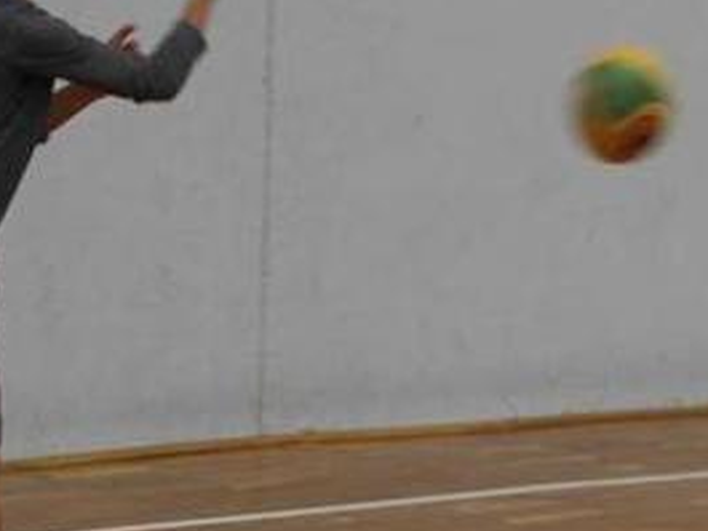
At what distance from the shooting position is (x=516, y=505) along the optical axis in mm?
9067

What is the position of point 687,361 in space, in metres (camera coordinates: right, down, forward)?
(1.19, 0.35, 11.07)

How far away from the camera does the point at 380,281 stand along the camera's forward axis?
10399 mm

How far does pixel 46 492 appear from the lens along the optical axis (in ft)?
30.4

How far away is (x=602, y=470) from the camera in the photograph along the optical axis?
9.73m

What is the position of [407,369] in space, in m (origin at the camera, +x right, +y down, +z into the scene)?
(0.18, 0.35, 10.47)

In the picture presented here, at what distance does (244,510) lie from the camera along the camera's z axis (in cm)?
895

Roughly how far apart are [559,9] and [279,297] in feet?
4.75

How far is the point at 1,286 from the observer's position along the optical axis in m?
9.68

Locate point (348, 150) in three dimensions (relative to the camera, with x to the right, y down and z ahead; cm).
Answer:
(-2, -38, 1029)

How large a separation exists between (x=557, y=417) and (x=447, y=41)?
4.52ft

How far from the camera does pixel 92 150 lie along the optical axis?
32.3 feet

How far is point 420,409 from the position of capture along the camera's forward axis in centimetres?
1050

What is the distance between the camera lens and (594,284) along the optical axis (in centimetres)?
1085

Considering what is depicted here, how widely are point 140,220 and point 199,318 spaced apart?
0.39 meters

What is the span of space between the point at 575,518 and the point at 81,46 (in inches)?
123

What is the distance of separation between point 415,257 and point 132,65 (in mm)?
4268

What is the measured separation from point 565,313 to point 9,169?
466 centimetres
